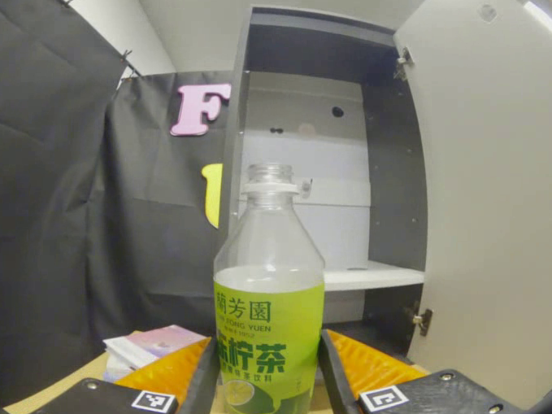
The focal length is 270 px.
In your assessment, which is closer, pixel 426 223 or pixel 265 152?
pixel 426 223

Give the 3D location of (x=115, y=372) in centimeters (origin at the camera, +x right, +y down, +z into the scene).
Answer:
(-33.4, 41.0, 36.7)

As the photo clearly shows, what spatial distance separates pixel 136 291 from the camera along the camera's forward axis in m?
0.858

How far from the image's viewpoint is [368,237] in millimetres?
660

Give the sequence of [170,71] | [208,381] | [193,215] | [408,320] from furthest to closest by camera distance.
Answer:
1. [170,71]
2. [193,215]
3. [408,320]
4. [208,381]

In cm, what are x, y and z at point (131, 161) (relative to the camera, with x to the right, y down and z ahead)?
(-62.0, -21.9, 97.4)

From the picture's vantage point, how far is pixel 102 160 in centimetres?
94.2

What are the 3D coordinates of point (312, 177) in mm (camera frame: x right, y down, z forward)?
(95, -85, 662)

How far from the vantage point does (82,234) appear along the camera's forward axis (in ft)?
2.773

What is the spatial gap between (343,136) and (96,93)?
3.721 feet

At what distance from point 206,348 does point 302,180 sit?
57.3cm

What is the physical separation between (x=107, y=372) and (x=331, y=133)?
886 mm

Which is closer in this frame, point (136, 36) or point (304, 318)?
point (304, 318)

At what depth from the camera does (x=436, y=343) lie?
0.307 metres

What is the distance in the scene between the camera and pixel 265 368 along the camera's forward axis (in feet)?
0.351

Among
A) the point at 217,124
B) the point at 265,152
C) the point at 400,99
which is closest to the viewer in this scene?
the point at 400,99

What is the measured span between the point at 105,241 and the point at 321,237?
835 mm

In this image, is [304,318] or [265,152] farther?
[265,152]

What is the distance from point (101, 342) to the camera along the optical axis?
75.8cm

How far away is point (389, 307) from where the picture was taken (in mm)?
499

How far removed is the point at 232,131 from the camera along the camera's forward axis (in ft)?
1.194

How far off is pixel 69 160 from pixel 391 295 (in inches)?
47.24

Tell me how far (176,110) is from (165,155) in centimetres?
29.0
